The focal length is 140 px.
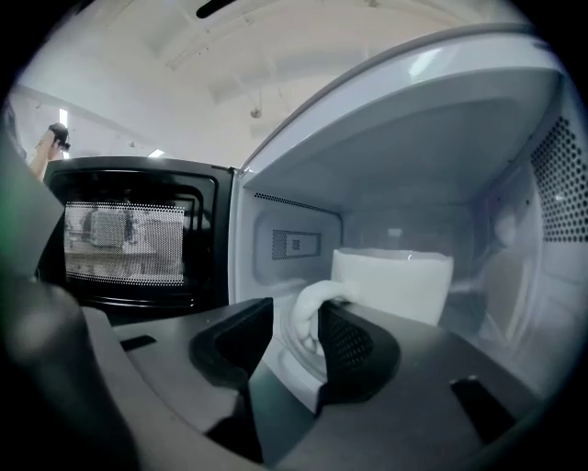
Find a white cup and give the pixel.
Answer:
[394,285]

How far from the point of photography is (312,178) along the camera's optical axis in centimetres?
15.9

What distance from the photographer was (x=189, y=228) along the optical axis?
16.4 centimetres

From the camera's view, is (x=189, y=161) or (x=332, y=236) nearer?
(x=189, y=161)

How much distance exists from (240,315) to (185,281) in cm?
16.2

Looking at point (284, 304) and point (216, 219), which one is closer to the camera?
point (216, 219)

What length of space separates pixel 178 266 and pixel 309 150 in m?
0.217

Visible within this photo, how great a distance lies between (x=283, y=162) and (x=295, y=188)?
0.240 ft

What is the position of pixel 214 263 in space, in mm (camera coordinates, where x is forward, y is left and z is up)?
(175, 112, -45)

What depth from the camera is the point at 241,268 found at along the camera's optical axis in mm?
186

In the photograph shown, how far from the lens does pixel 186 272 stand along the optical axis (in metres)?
0.163

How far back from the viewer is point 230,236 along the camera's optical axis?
0.600ft

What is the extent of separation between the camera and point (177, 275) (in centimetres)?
15.7

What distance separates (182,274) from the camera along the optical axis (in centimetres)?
16.1

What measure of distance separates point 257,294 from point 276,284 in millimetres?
39

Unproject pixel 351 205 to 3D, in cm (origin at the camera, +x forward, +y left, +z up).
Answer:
(28.4, -12.3, 5.6)

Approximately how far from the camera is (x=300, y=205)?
263 mm

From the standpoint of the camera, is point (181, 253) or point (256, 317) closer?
point (256, 317)
